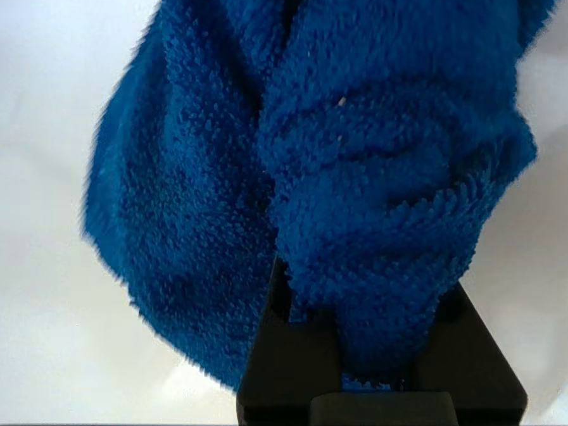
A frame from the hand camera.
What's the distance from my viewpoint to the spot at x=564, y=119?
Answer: approx. 4.8 inches
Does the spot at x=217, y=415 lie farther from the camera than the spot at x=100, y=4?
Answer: yep
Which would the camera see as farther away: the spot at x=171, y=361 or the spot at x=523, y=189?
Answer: the spot at x=171, y=361
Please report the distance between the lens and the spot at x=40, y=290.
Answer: approx. 8.7 inches
